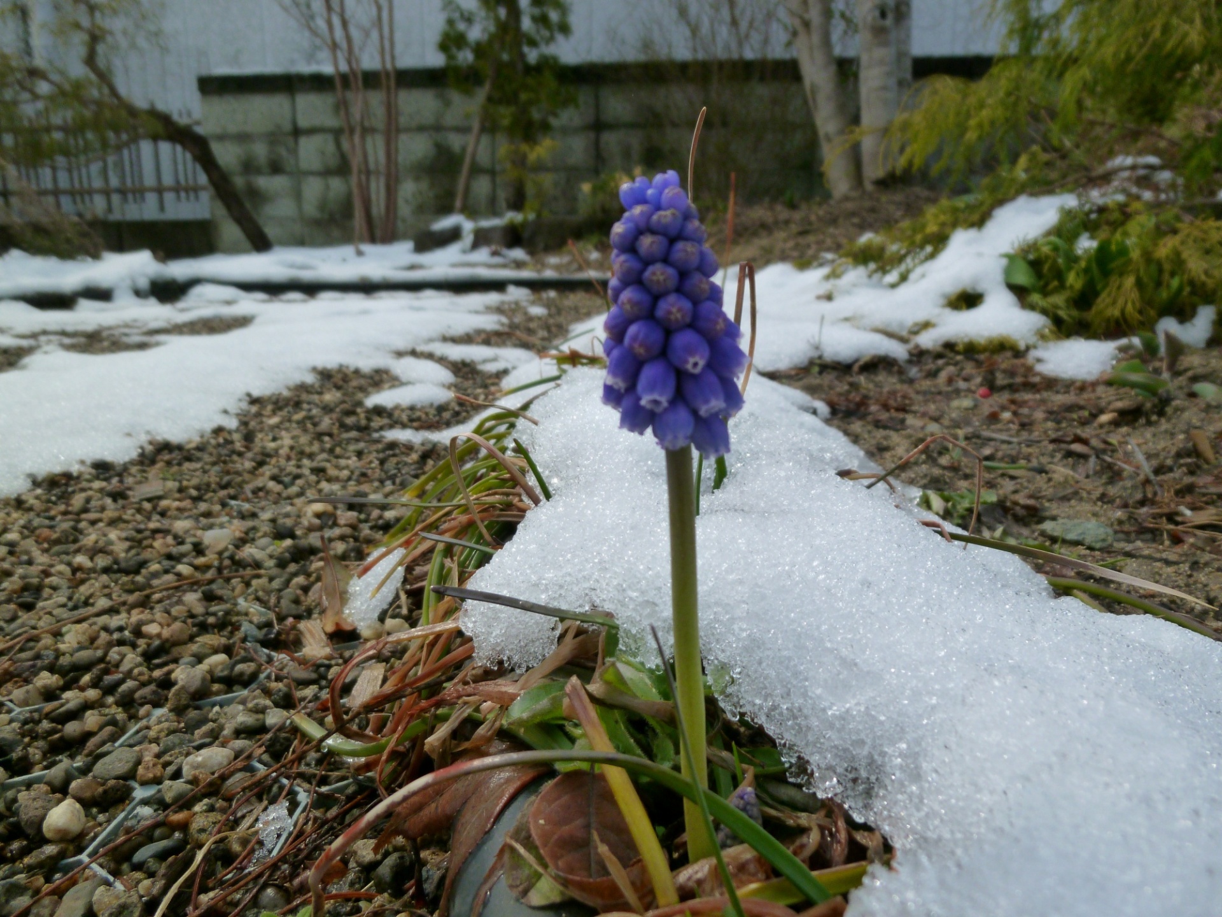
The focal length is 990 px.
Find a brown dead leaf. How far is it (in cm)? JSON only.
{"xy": [334, 593], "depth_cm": 37.5}
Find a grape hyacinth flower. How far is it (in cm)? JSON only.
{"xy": [676, 402], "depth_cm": 21.3}
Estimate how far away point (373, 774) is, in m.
0.298
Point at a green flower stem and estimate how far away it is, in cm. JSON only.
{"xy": [688, 641], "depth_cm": 22.1}
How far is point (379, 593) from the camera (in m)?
0.373
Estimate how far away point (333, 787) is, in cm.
29.9
